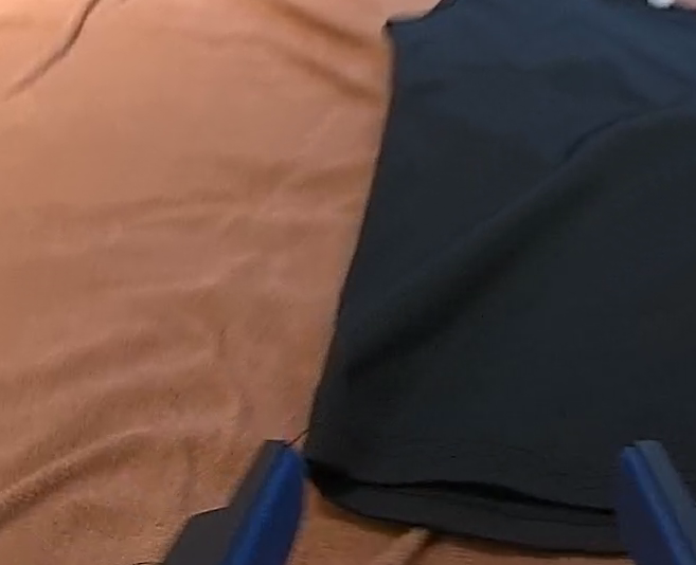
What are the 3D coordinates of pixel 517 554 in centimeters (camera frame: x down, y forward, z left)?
(9.1, 19.6, -5.3)

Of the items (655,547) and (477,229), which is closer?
(655,547)

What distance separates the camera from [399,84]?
0.388 meters

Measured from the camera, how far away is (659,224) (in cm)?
30.8

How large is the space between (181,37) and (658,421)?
39.2cm

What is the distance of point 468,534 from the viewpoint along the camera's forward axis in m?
0.198

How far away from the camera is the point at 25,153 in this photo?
1.089 ft

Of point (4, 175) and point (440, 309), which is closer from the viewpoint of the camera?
point (440, 309)

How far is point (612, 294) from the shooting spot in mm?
272

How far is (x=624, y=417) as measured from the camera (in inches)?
8.94

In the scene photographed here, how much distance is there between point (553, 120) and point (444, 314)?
18.2 centimetres

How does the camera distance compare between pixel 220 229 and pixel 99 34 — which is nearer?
pixel 220 229

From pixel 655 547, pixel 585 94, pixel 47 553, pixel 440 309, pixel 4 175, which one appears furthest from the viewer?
pixel 585 94

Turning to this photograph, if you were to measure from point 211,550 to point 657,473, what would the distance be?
0.225ft

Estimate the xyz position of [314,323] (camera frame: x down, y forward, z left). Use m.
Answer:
(0.017, 0.265, 0.014)

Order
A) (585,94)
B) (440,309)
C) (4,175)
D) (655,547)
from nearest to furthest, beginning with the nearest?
(655,547) < (440,309) < (4,175) < (585,94)

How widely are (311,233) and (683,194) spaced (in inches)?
8.15

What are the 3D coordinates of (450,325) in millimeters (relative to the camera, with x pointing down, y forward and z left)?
(17, 256, -41)

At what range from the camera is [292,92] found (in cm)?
38.9

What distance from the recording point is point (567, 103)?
0.389 metres

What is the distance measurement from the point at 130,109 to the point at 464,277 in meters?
0.228

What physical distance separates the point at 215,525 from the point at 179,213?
9.29 inches

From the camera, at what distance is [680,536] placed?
0.078 meters
